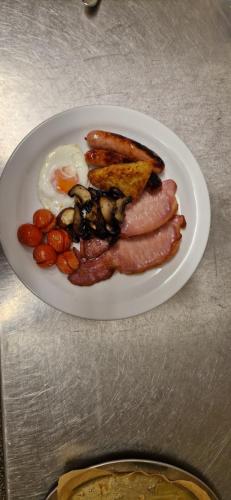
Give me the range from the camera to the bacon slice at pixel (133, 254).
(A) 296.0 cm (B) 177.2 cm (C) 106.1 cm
(C) 106.1 cm
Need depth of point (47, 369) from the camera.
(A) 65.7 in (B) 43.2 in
(B) 43.2 in
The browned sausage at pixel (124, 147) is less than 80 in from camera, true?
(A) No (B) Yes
(B) Yes
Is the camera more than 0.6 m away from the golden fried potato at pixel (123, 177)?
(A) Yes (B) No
(A) Yes
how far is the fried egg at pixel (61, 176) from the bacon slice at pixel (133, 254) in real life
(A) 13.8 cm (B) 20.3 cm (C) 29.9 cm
(A) 13.8 cm
